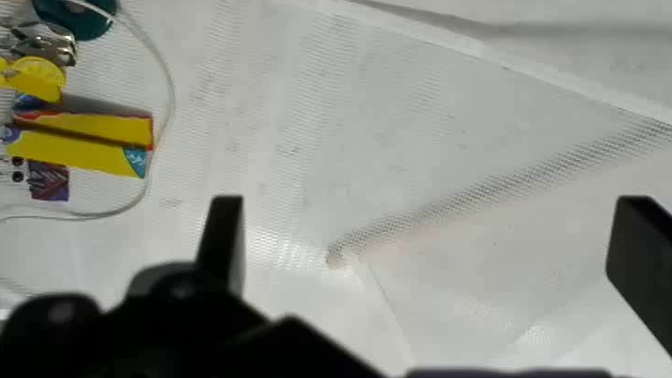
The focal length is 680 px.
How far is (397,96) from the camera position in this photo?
17.30 inches

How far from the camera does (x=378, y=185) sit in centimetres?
46.7

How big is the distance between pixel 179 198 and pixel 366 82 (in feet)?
0.52

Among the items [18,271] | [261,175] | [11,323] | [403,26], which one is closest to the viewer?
[11,323]

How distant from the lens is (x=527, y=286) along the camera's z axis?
49.0 centimetres

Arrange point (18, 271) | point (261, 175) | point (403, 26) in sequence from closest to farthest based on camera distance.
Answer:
1. point (403, 26)
2. point (261, 175)
3. point (18, 271)

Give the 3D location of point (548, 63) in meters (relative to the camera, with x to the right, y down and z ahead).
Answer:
(0.131, -0.078, 0.423)

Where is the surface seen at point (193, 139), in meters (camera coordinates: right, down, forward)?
(-0.099, -0.035, 0.463)

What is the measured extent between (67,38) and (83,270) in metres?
0.18

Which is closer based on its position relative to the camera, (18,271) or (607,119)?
(607,119)

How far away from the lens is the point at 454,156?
454 millimetres

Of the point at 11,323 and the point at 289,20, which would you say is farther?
the point at 289,20

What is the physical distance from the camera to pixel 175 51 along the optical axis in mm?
436

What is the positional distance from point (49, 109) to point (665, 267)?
41.3 cm

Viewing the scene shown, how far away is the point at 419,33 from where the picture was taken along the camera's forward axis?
41.9 centimetres

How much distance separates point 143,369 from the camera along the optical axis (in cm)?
11.4

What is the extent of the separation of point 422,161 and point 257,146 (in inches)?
4.42

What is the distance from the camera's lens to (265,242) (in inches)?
19.41

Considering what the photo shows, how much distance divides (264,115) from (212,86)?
4.0cm

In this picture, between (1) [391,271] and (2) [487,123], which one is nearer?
(2) [487,123]

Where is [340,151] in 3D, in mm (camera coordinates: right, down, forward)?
(3, -26, 458)

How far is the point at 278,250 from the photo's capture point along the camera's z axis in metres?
0.49

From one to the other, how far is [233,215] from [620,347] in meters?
0.44
